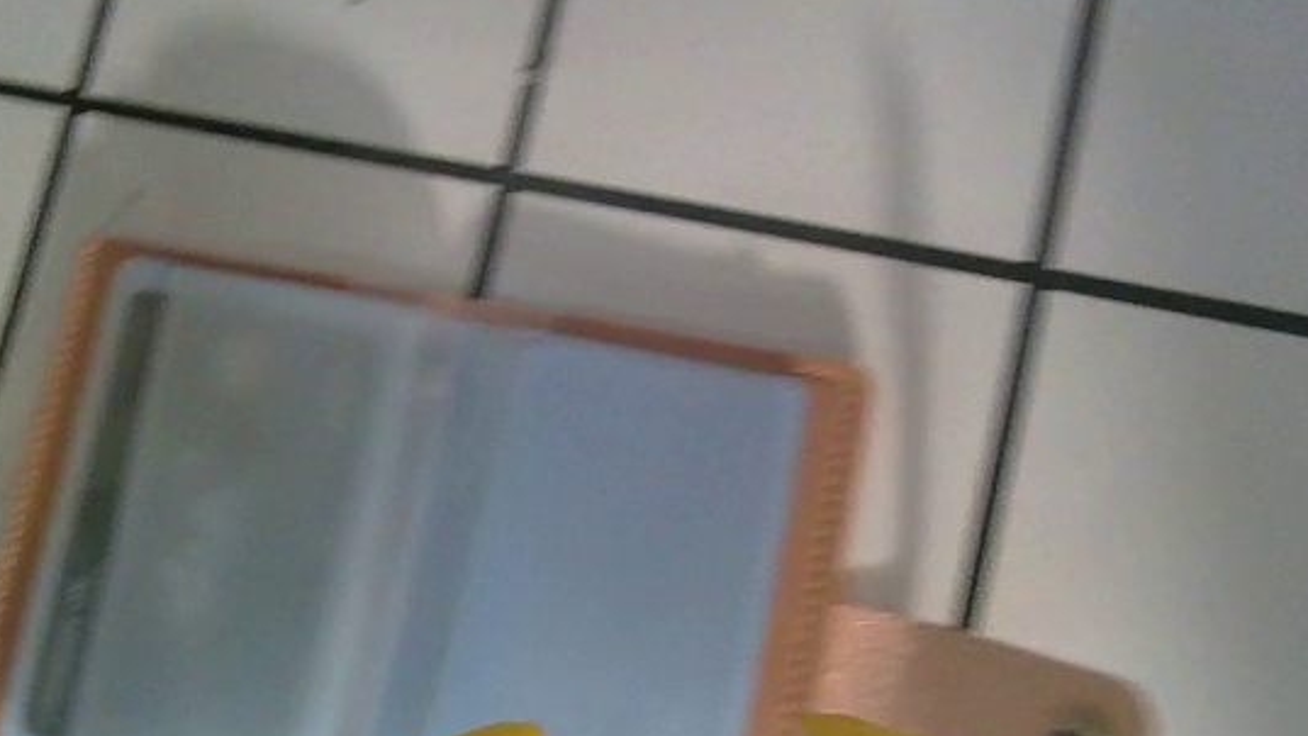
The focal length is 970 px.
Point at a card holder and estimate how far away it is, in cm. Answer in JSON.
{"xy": [403, 581], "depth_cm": 17.6}
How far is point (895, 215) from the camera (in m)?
0.173
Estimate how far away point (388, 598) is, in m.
0.175
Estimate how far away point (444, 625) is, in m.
0.175
